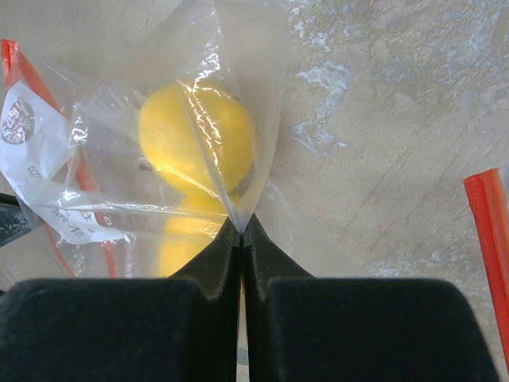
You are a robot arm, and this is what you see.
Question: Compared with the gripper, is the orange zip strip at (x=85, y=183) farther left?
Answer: Yes.

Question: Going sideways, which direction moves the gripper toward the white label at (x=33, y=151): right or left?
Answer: left

